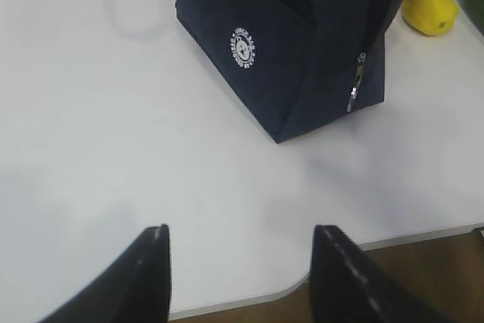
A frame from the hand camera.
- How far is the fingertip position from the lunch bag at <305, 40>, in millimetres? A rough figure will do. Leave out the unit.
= 178
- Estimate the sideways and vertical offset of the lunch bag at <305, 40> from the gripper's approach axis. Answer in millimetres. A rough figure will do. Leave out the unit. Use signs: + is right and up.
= [39, 38]
